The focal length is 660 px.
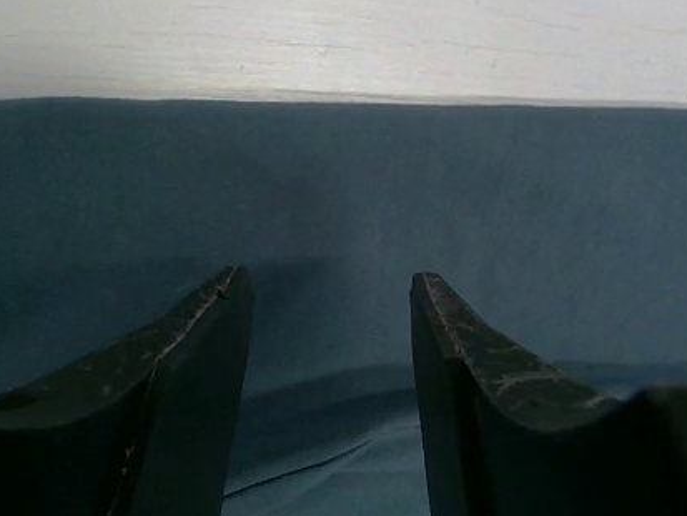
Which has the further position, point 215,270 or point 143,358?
point 215,270

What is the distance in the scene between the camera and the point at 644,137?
0.717ft

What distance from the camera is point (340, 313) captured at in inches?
7.48

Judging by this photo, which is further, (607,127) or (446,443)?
(607,127)

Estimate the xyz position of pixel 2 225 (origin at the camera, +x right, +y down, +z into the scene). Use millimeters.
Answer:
(-80, -8, 154)

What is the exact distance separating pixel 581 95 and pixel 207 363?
0.498 ft

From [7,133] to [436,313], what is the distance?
0.11 meters

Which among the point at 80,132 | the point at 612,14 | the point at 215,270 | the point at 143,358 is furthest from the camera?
the point at 612,14

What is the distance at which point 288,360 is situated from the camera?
0.612 ft

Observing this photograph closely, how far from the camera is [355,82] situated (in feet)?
0.58

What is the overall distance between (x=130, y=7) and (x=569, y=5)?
13.2 centimetres

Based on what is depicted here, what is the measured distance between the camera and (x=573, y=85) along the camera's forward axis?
0.20m

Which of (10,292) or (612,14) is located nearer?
(10,292)

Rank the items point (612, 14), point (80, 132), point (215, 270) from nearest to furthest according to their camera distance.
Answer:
point (80, 132) < point (215, 270) < point (612, 14)

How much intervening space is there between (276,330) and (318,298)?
0.048ft

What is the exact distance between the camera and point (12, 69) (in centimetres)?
14.9

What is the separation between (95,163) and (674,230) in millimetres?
196

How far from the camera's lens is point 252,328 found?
0.18 meters

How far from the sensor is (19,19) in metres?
0.15

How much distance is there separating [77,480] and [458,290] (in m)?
0.15

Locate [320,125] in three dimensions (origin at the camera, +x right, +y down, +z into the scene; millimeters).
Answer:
(-6, -36, 178)

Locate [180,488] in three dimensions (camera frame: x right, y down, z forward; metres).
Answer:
(-0.024, 0.034, 0.100)

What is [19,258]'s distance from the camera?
15.7 cm
